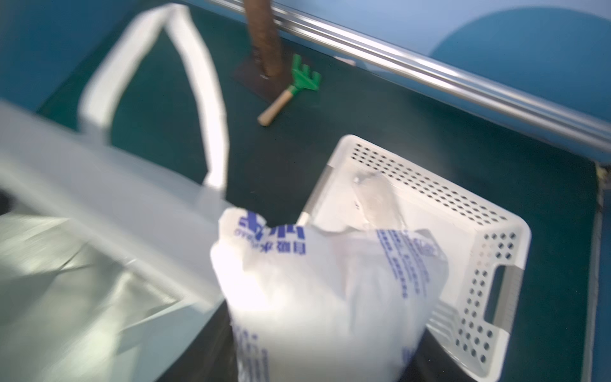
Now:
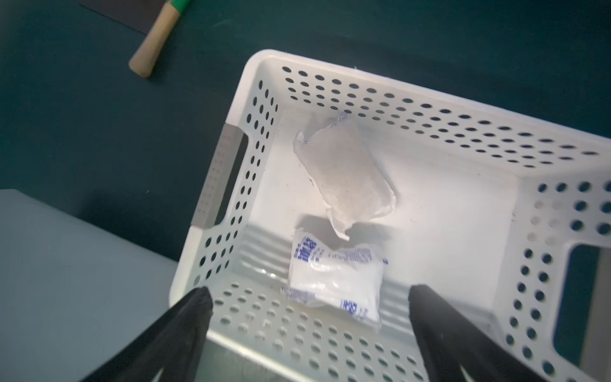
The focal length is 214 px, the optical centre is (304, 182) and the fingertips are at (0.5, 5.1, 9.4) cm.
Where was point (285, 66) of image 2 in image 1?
[358, 143]
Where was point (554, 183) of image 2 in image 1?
[491, 234]
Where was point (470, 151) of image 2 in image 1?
[448, 208]
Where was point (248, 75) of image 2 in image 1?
[341, 143]
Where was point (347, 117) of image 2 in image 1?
[381, 174]
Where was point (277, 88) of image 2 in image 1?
[348, 151]
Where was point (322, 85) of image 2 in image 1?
[374, 156]
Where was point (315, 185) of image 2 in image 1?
[361, 208]
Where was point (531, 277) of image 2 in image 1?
[477, 284]
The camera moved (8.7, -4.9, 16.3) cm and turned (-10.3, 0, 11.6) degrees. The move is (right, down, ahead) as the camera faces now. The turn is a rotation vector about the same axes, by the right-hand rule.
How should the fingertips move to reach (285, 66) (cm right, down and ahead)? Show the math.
Match in image 1: (358, 143)
Lens distortion: small
Without the rotation = (358, 143) rotated by (10.3, 0, -11.6) degrees = (348, 91)
Parallax in x = 348 - 285 = 63 px
Pixels from centre = 348 - 304 = 44 px
Depth = (focal length * move right - pixels from centre * move ahead) / parallax = (214 * 8.7 - 44 * 16.3) / 63 = (1861.8 - 717.2) / 63 = 1144.6 / 63 = 18.2 cm
Right of the camera: about -1.6 cm
Down from the camera: about -9.3 cm
From the fingertips = (right, down, depth) - fingertips = (-1.6, -9.3, 18.2) - (0.5, 5.1, 9.4) = (-2.1, -14.4, 8.8) cm
Would the fingertips close on that exact spot? no
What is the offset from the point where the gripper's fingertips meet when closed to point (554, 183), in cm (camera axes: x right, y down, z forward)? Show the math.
Match in image 1: (491, 234)
Lens distortion: small
Without the rotation = (491, 234) rotated by (10.3, 0, -11.6) degrees = (492, 157)
Parallax in x = 492 - 554 = -62 px
Pixels from centre = 492 - 304 = 188 px
Depth = (focal length * move right - pixels from centre * move ahead) / parallax = (214 * 8.7 - 188 * 16.3) / (-62) = (1861.8 - 3064.4) / (-62) = -1202.6 / (-62) = 19.4 cm
Right of the camera = (x - centre x) * depth / focal length = (554 - 304) * 19.4 / 214 = 22.7 cm
Down from the camera = (y - centre y) * depth / focal length = (183 - 182) * 19.4 / 214 = 0.1 cm
From the fingertips = (right, down, depth) - fingertips = (22.7, 0.1, 19.4) - (0.5, 5.1, 9.4) = (22.2, -5.0, 10.0) cm
Would the fingertips close on that exact spot? no
